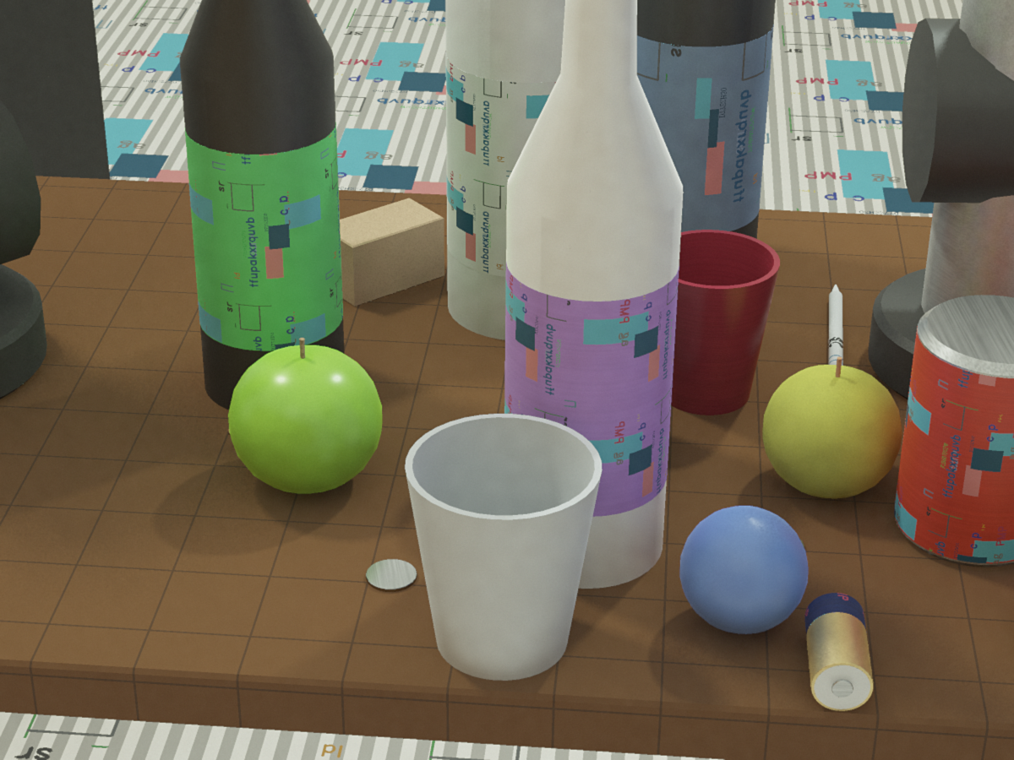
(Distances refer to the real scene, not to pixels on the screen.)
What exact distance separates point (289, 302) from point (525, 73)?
0.172 meters

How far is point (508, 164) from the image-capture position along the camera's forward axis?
1.077 metres

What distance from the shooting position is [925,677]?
87.3cm

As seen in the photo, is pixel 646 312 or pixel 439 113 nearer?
pixel 646 312

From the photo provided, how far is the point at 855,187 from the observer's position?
3.019m

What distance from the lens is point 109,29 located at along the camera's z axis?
3.571m

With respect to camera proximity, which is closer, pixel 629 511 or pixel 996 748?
pixel 996 748

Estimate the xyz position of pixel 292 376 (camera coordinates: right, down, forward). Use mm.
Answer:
(-102, -2, 960)

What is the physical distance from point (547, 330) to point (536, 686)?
0.154 m

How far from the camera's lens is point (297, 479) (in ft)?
3.166

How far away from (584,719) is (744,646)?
0.268 feet

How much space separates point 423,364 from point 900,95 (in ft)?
7.821

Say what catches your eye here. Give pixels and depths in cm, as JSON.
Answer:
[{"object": "battery", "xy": [838, 652], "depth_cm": 84.6}]

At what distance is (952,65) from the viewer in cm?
98.9

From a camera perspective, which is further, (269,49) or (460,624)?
(269,49)

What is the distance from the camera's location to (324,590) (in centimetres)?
92.4

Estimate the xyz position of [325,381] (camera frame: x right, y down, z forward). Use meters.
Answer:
(-0.087, 0.001, 0.960)

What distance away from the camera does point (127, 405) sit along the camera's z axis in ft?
3.497
